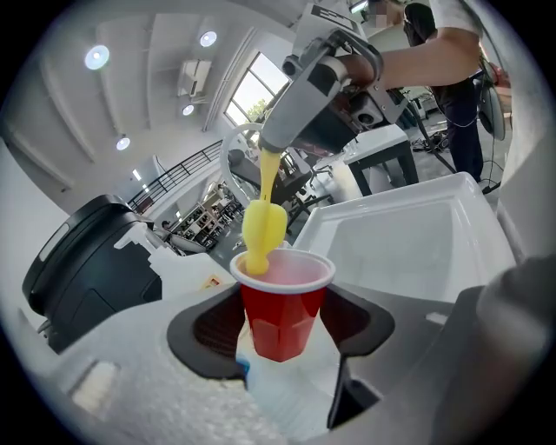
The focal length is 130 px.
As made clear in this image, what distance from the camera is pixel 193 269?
141 mm

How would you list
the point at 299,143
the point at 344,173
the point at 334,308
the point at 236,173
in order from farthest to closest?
the point at 344,173
the point at 236,173
the point at 299,143
the point at 334,308

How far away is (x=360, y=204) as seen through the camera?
1.153 ft

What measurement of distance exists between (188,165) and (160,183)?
53.27 inches

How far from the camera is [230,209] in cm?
478.3

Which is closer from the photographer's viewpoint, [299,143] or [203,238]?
[299,143]

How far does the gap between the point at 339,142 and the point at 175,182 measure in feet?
19.91

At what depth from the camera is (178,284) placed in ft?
0.41

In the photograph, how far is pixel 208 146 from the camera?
5.08 metres

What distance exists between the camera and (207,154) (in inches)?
199.19

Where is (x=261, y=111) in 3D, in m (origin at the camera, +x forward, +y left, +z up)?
(4.174, 0.744, 4.066)

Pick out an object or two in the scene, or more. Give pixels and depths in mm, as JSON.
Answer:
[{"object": "red cup", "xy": [283, 302], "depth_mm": 71}]

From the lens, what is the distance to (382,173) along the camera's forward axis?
90.6 cm

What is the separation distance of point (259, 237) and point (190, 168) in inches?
246.24

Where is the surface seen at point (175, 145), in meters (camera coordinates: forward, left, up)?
(4.114, 4.326, 2.983)

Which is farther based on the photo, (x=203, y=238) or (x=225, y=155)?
(x=203, y=238)

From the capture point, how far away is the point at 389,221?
27.1 cm

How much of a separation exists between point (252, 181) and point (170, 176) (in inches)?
202.86
